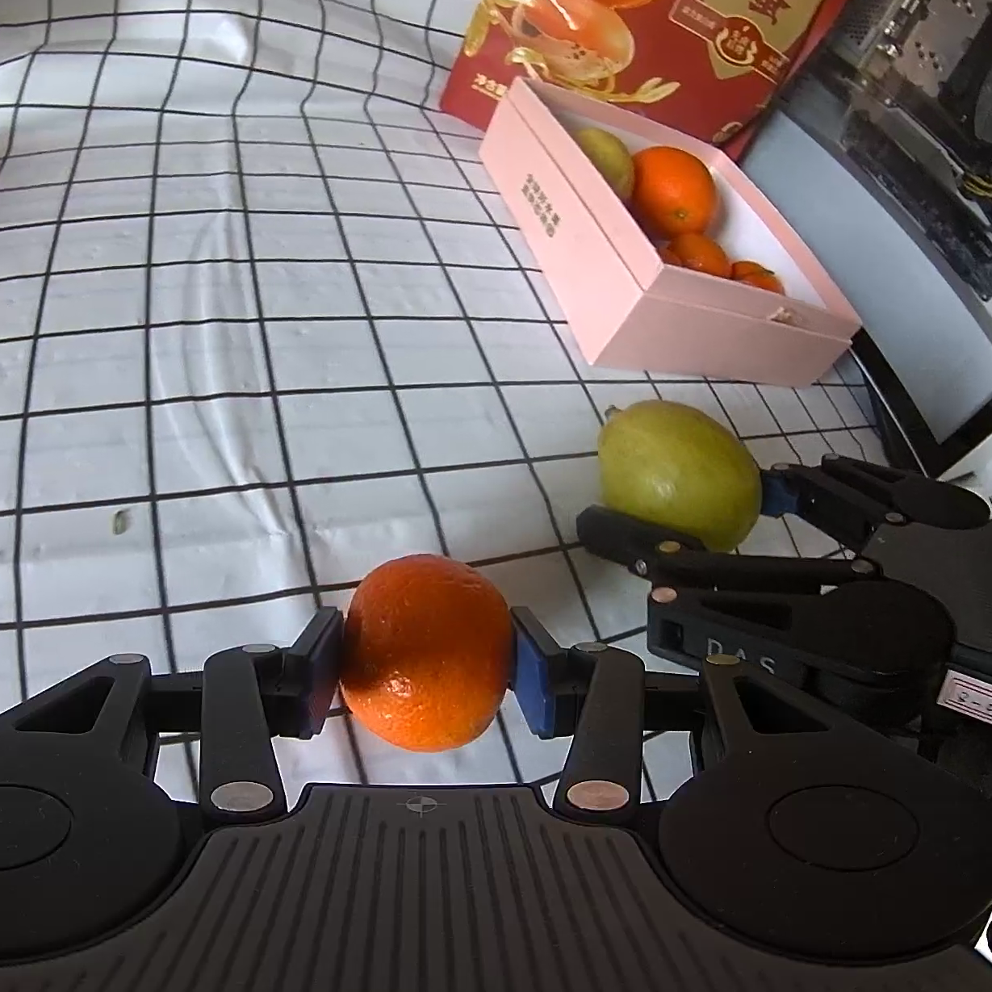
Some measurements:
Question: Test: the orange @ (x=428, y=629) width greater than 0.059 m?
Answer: no

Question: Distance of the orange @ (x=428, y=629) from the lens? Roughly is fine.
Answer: 12 cm

